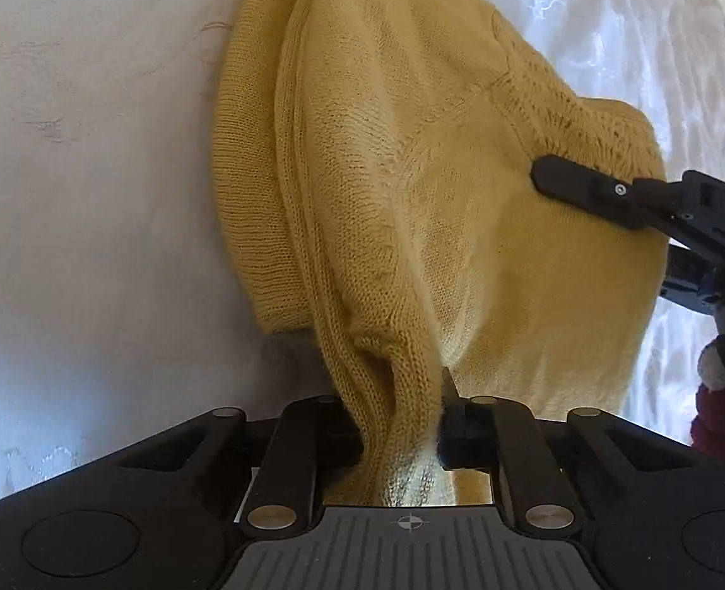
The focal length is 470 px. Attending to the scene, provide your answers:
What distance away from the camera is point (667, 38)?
50.4 centimetres

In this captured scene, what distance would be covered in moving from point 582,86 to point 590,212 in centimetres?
13.2

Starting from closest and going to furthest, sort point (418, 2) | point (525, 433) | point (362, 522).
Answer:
1. point (362, 522)
2. point (525, 433)
3. point (418, 2)

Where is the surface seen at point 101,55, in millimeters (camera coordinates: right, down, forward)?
(-69, -59, 96)

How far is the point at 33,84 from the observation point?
8.4 cm

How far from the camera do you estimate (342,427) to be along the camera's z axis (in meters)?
0.101

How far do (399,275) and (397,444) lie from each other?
1.45 inches

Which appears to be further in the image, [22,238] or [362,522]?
[22,238]

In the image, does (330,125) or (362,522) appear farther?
(330,125)

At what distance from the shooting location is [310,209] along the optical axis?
11.0cm

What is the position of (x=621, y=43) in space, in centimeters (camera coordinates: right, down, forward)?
(22.0, -21.8, 32.1)

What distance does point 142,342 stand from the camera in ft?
0.342

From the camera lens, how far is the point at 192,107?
112 millimetres

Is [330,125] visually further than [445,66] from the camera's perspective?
No

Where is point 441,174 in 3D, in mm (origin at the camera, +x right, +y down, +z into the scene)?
(26, -40, 153)

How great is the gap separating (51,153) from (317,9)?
7.9 centimetres

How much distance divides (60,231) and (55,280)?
1.1cm

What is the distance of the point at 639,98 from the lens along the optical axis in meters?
0.327

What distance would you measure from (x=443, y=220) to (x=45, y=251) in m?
0.119

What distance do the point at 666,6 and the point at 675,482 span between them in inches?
33.72

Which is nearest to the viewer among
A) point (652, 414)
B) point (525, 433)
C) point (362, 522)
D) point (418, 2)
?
point (362, 522)

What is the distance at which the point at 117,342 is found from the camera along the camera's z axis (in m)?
0.101

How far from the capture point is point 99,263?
0.322 feet
